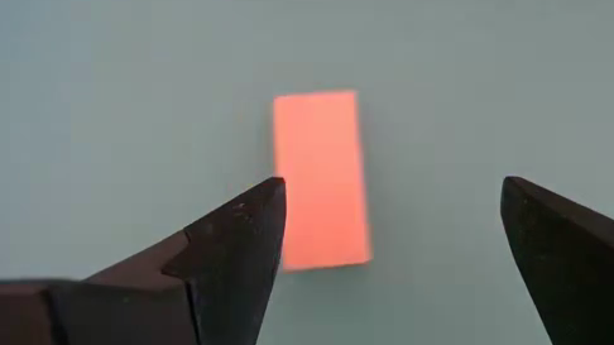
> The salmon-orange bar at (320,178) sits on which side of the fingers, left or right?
Left.
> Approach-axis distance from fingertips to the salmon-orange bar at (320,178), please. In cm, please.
2.7 centimeters.
